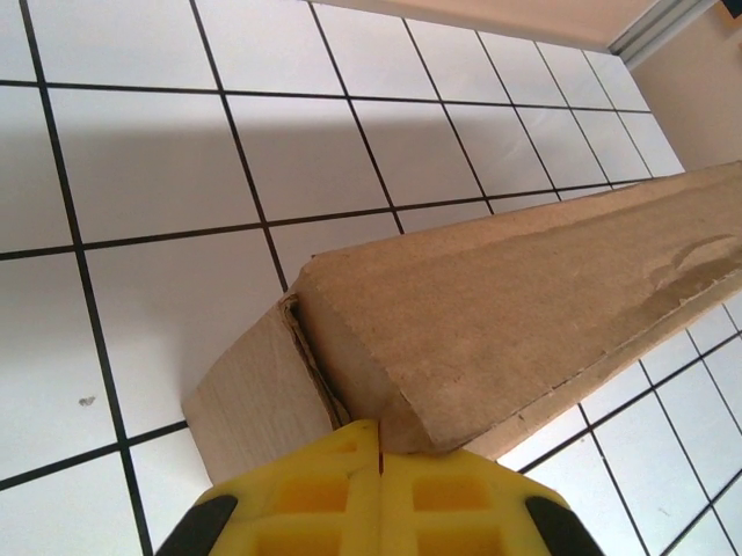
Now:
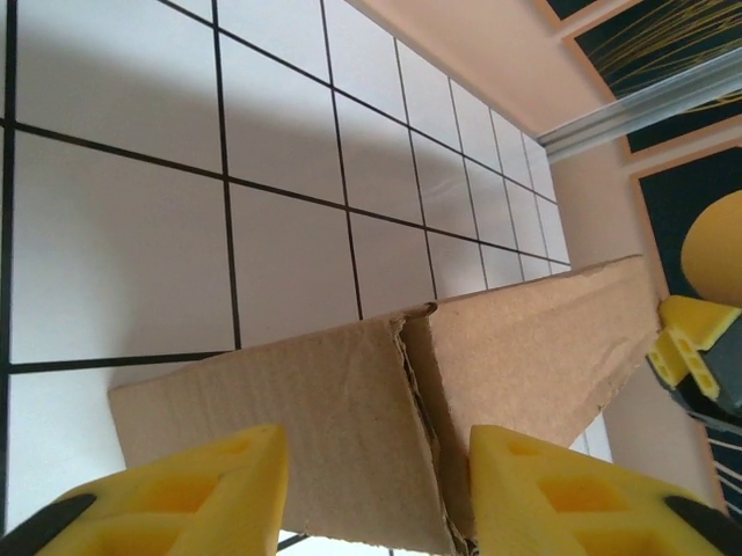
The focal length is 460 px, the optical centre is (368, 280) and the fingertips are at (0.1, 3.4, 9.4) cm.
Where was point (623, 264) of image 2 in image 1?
[697, 173]
